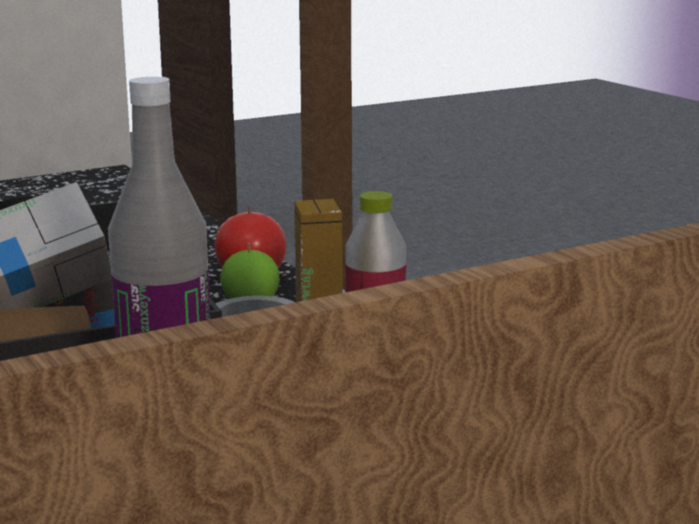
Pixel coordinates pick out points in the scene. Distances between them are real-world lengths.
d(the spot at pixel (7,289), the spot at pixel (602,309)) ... 580 mm
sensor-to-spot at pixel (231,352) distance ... 634 mm
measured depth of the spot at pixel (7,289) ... 1098 mm
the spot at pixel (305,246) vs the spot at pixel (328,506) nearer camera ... The spot at pixel (328,506)
